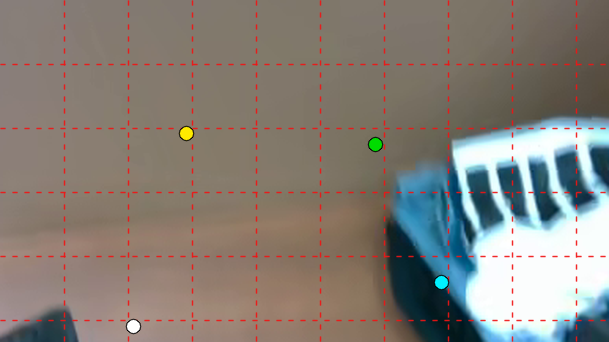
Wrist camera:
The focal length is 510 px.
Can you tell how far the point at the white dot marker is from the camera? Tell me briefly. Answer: 58.4 cm from the camera.
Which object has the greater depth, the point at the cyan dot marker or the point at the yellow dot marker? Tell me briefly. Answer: The point at the yellow dot marker, by depth.
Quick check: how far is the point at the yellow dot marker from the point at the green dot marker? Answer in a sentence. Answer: It's about 22.2 cm.
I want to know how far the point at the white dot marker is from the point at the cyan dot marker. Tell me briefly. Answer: Estimated: 34.1 cm.
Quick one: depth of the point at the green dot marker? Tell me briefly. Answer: 60.7 cm or so.
